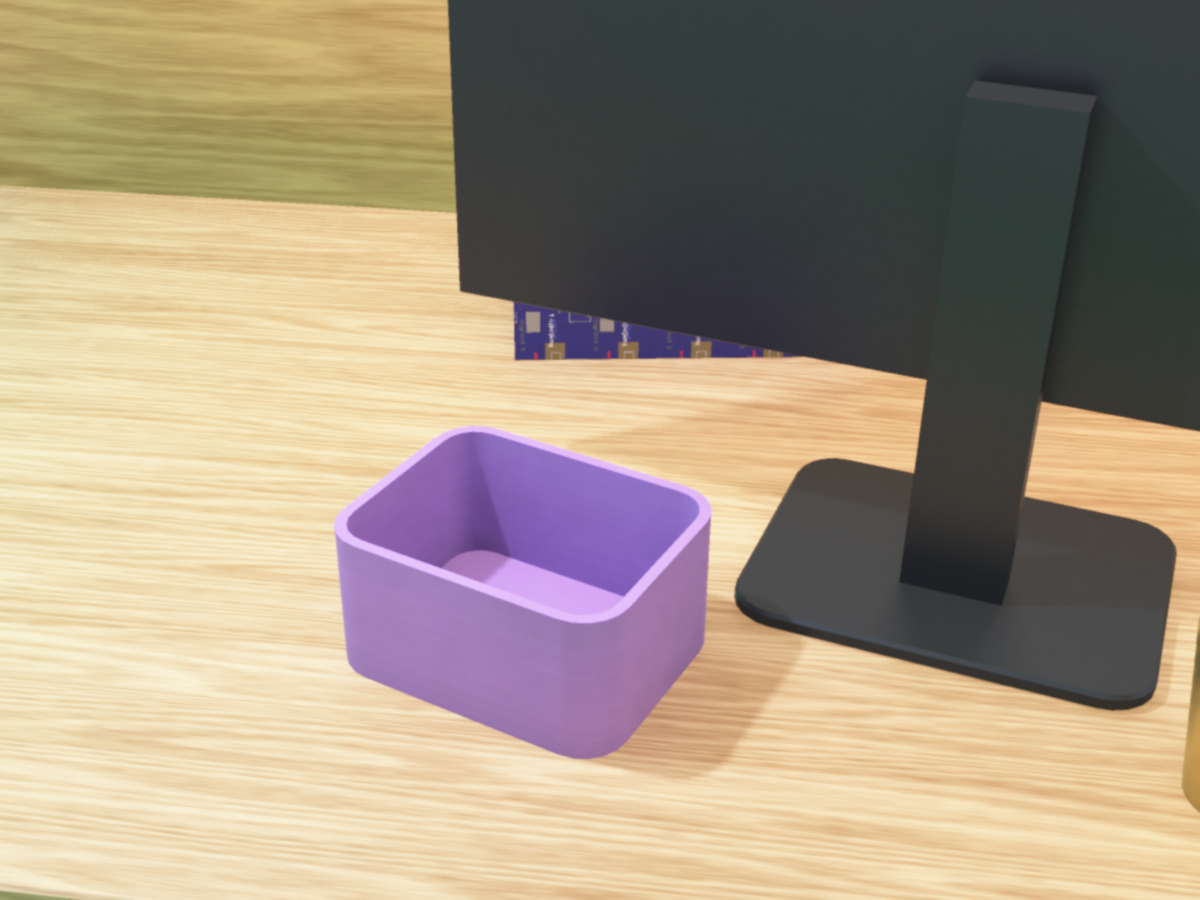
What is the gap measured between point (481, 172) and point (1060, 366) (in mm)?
322

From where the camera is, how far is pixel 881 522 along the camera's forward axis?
0.886 m

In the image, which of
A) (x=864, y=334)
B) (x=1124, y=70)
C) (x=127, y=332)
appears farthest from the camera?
(x=127, y=332)

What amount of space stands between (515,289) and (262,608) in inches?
8.83

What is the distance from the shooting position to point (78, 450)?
965 mm

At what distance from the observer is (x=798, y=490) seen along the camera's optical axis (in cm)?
91.4

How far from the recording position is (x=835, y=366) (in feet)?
3.507

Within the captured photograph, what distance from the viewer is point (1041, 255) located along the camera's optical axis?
2.358ft

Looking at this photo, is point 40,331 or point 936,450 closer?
point 936,450

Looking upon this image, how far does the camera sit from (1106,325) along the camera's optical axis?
75.1 centimetres

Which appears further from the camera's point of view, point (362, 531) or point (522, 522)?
point (522, 522)

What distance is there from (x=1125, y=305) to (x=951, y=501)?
132mm

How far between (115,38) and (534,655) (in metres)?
0.930

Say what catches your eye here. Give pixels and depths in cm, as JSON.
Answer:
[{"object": "bin", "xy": [538, 553], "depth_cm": 85.2}]

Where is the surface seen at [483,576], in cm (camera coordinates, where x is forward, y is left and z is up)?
(85.0, 6.4, -6.9)

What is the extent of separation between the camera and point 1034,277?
2.379 ft

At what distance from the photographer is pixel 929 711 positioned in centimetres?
76.2

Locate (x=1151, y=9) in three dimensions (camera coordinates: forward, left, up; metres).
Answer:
(0.674, -0.240, 0.192)
